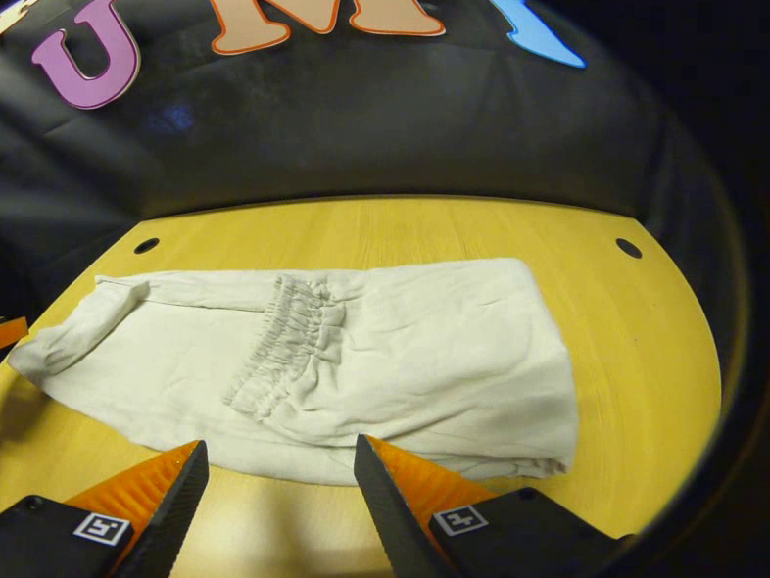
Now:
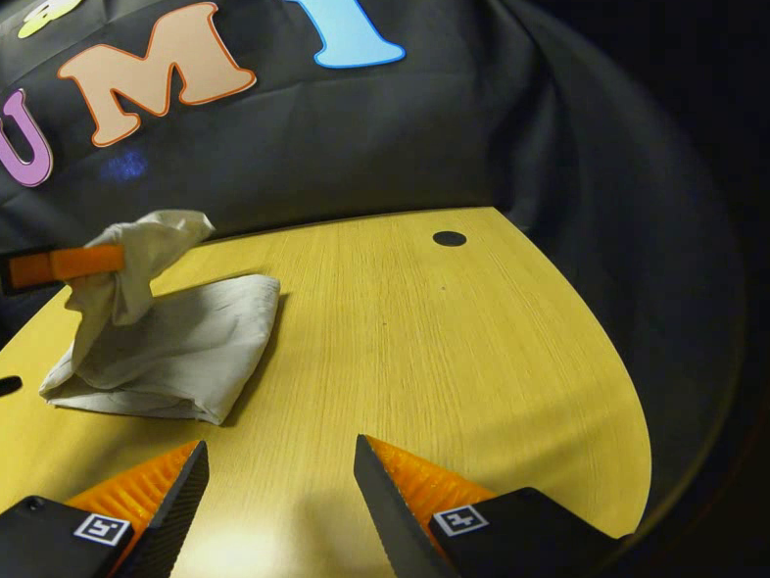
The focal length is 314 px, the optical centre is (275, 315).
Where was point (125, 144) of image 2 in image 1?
[259, 58]
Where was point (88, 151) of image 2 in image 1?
[197, 62]
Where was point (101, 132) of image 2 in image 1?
[228, 38]
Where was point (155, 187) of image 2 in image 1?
[288, 115]
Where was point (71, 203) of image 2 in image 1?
[151, 125]
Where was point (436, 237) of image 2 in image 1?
[617, 243]
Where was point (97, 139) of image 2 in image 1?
[220, 45]
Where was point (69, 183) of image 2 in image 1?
[154, 101]
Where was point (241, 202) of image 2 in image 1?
[411, 158]
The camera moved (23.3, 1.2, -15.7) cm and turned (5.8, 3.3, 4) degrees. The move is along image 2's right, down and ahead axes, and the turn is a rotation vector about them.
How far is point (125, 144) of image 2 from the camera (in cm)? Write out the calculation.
Match in image 1: (259, 58)
Lens distortion: too large to triangulate
Depth by eye ≈ 49.0 cm
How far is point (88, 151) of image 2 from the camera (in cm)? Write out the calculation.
Match in image 1: (197, 62)
Lens distortion: too large to triangulate
Depth by eye ≈ 49.3 cm
